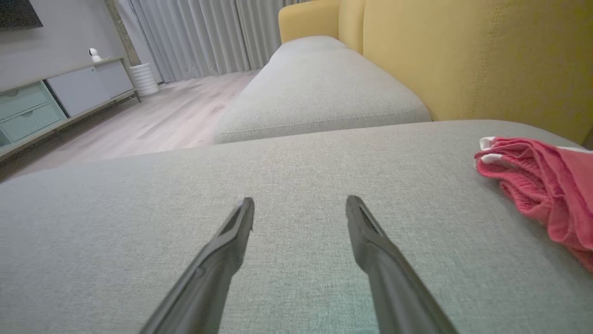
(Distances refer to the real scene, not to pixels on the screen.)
Distance of the spot at pixel (450, 66) relative to the spot at pixel (173, 89)? 329.1 cm.
Q: distance between the spot at pixel (145, 30) and the spot at pixel (288, 257)? 425.3 cm.
Judging from the image, how far is the spot at pixel (335, 298) from the spot at pixel (243, 183)? 16.3 cm.
From this vantage point, how far off is the spot at pixel (145, 30)? 311.0 cm.
Camera distance of the spot at pixel (173, 89)? 295.0 cm.
Find the depth of the spot at pixel (288, 257). 17.9 cm.
camera distance: the spot at pixel (335, 298) less than the spot at pixel (450, 66)? Yes.
So how far away from us is the spot at pixel (198, 217) in this picture? 22.7 cm.
